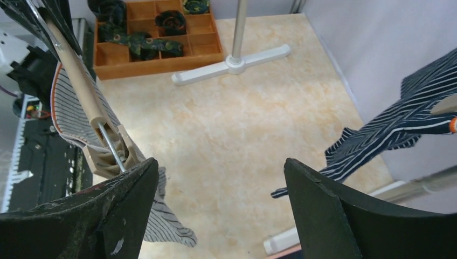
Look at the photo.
| the navy garment near column 392, row 132 left or right of hand | Right |
| the navy garment near column 392, row 132 forward separation from the fingertips along the gripper's pointing direction | 15 millimetres |
